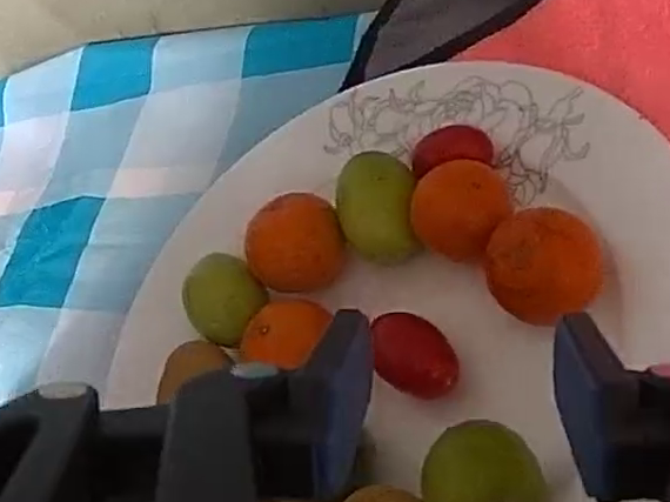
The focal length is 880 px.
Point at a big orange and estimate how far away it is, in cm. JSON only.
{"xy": [543, 262], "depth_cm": 22.5}
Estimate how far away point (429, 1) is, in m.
0.348
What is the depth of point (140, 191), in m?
0.362
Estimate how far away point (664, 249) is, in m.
0.228
